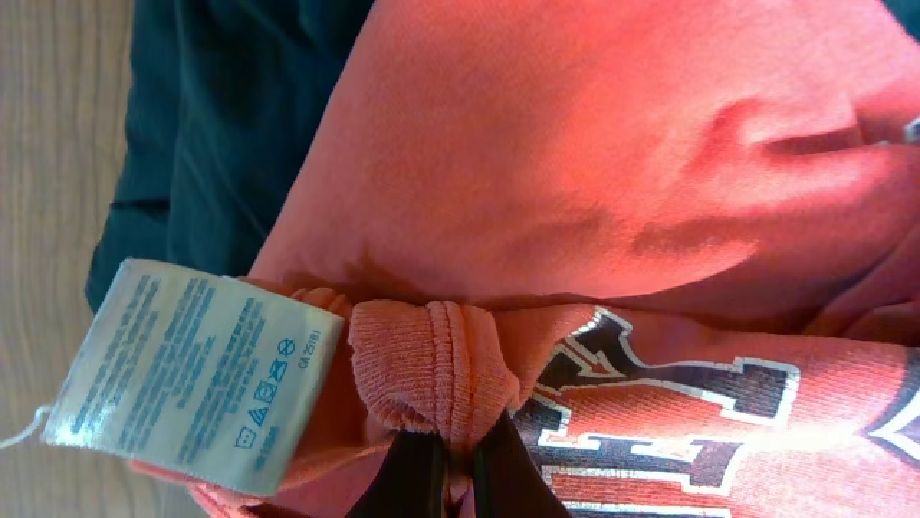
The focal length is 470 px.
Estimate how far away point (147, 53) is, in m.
0.17
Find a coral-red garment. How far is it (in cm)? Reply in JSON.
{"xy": [605, 196], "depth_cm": 9.3}
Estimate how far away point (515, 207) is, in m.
0.09
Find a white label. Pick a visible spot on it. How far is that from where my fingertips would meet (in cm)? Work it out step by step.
Where the fingertips would meet: pixel (454, 428), depth ≈ 9.5 cm
White label: pixel (190, 390), depth ≈ 8.1 cm
Ahead = object depth - fingertip depth = 8.1 - 9.5 = -1.4 cm
Right of the fingertips ≈ -4.6 cm
Down from the fingertips ≈ -1.1 cm
Straight-line distance = sqrt(ahead^2 + right^2 + down^2) = sqrt((-1.4)^2 + (-4.6)^2 + (-1.1)^2) = 4.9 cm
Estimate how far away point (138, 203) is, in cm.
19.1
